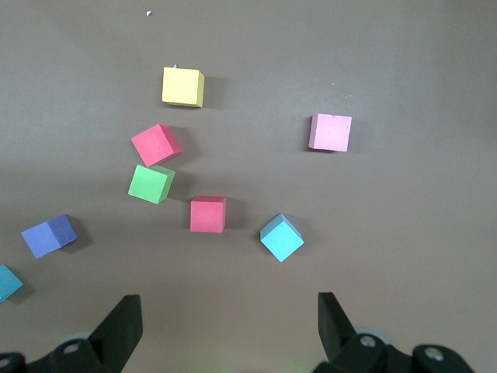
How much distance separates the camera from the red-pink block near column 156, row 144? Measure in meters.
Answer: About 0.545 meters.
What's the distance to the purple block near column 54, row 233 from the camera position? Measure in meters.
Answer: About 0.578 meters.
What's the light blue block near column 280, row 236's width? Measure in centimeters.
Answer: About 6.4 centimeters.
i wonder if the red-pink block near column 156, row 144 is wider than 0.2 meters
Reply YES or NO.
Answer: NO.
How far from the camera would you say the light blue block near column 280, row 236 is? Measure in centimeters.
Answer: About 56.2 centimeters.
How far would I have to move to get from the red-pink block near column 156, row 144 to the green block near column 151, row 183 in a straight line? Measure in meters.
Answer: About 0.072 meters.
